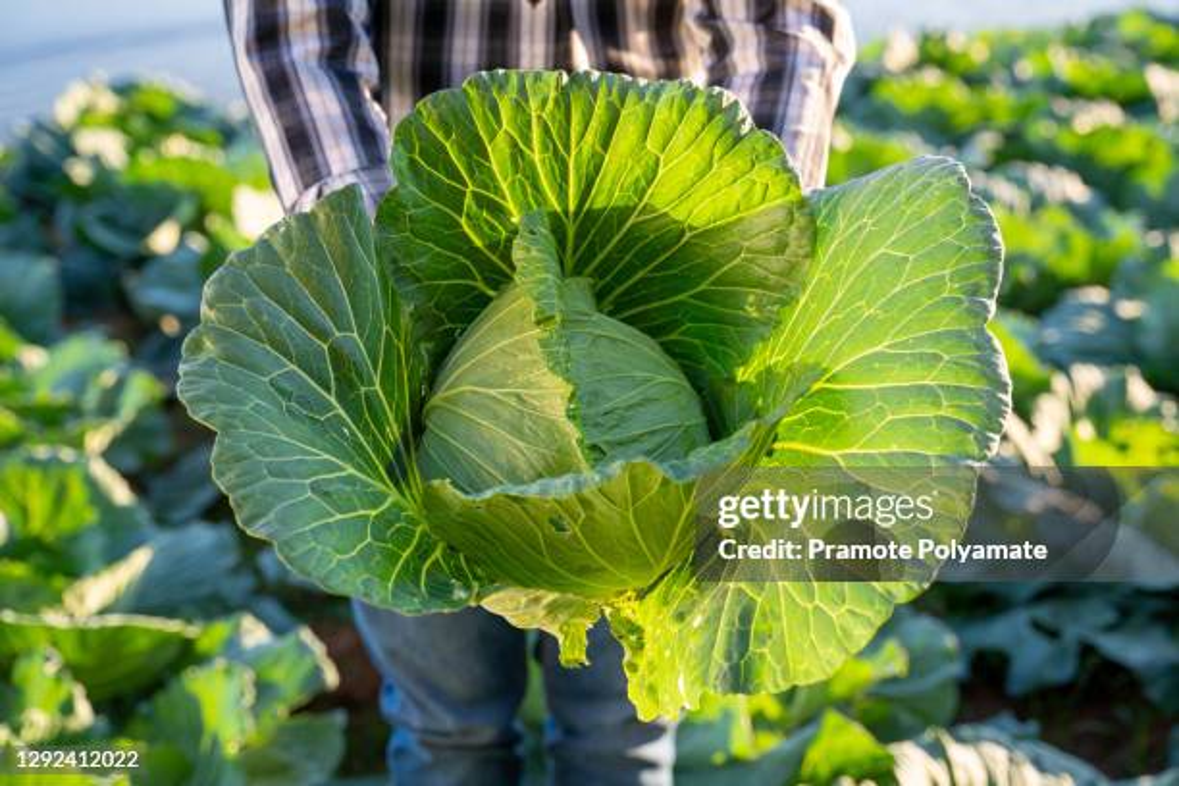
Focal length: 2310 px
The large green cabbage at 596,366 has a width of 0.50 m.
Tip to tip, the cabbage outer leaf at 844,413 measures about 0.38 m.
